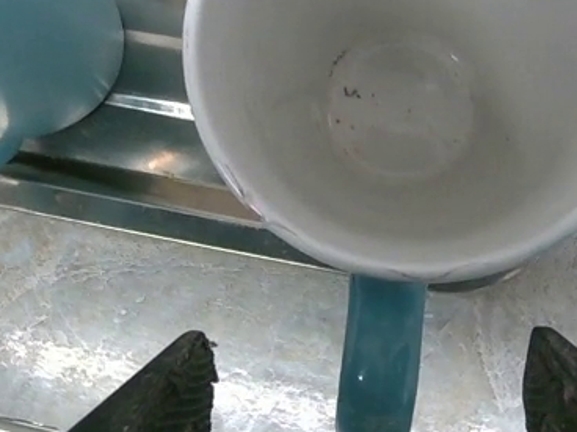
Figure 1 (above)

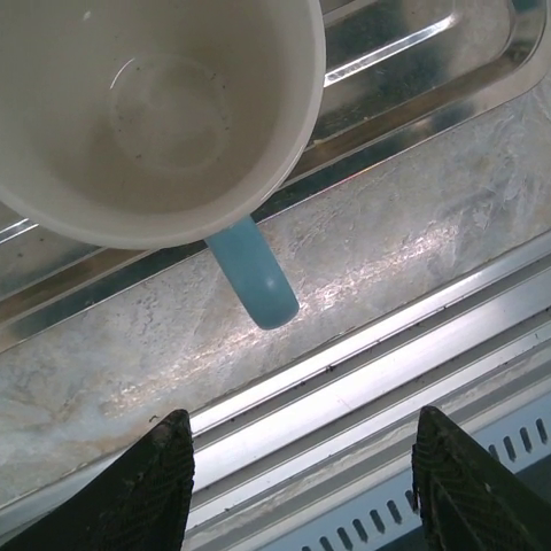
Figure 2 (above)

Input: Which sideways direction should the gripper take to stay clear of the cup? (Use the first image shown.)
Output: left
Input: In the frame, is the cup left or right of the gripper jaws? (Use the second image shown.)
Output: left
